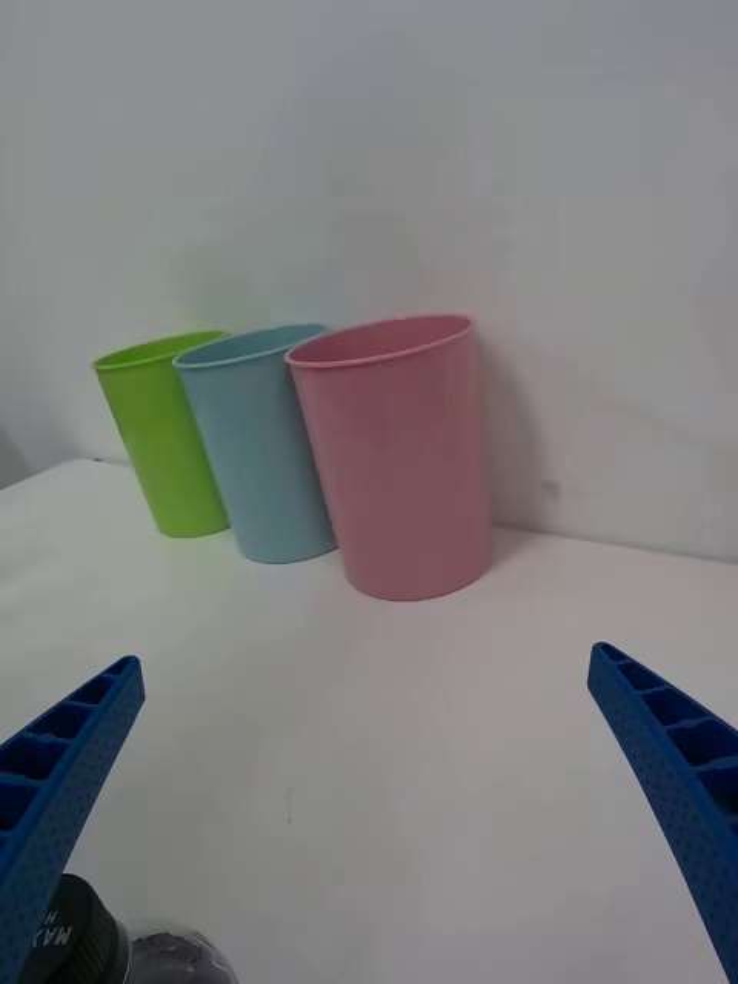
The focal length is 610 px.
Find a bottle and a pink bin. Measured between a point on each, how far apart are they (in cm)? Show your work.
Bottle: at (76, 934), depth ≈ 13.4 cm
Pink bin: at (395, 435), depth ≈ 47.7 cm
Gap across the image ≈ 17.2 cm
Depth gap = 47.7 - 13.4 = 34.3 cm
Total distance = √(gap across the image² + depth gap²) = √(17.2² + 34.3²) = 38.4 cm
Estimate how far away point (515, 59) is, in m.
0.440
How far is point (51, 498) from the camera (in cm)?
98.2
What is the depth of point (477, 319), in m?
0.550
